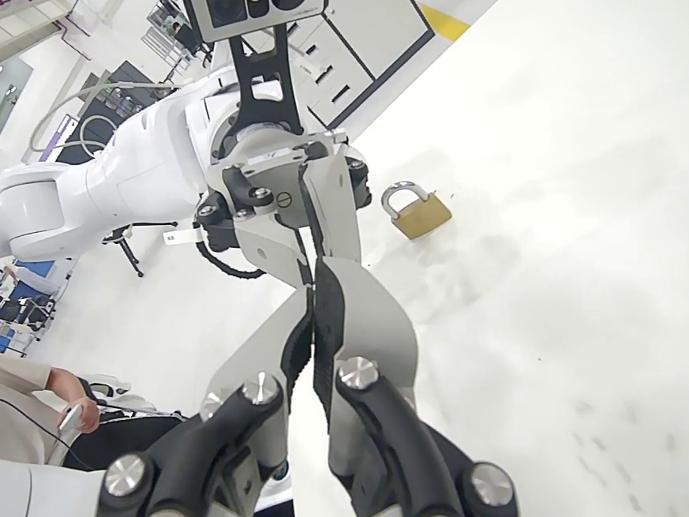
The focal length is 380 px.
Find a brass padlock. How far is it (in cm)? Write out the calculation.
Position in the image: (426, 211)
Edges: (392, 220), (434, 192)
Size in pixels = sqrt((434 - 392)^2 + (220 - 192)^2) = 50 px
Physical size ≈ 4.4 cm
Distance = focal length * physical size / size in pixels = 380 * 4.4 / 50 = 33.4 cm
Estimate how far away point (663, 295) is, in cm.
19.8
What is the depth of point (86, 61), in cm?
549.6
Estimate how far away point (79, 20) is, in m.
5.355
